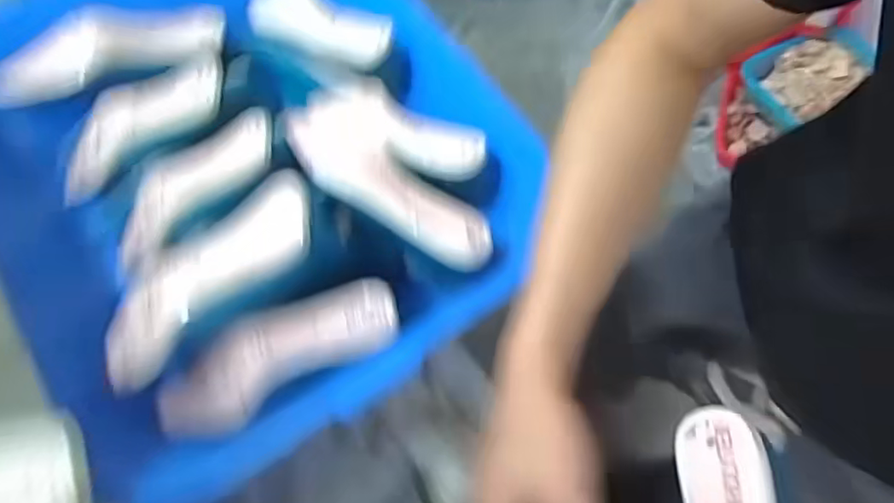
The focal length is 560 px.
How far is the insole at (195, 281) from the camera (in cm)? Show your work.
Opposite edges: (106, 358), (309, 196)
Actual size ≈ 23.3 cm
Size in the image = √((309 − 106)² + (358 − 196)²) = 260 px
Distance from the camera = focal length × actual size / size in the image = 560 × 23.3 / 260 = 50.2 cm
